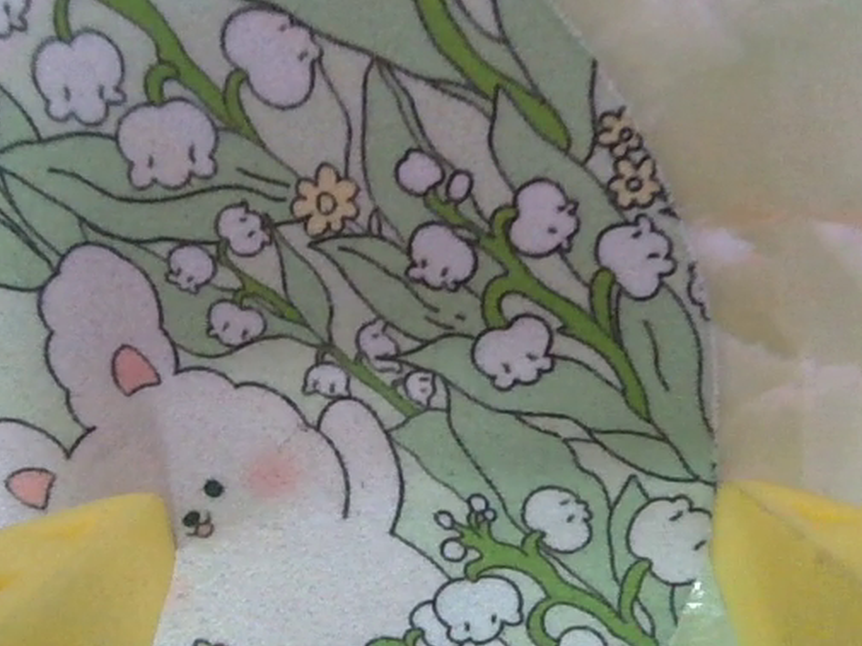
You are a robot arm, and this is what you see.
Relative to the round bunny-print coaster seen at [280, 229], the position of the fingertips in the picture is lower.
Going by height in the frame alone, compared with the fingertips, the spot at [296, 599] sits lower.
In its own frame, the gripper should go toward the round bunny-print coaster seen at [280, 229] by 0.8 inches to the left and 1.5 inches up.
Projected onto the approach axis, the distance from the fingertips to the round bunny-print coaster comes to 0.5 inches.
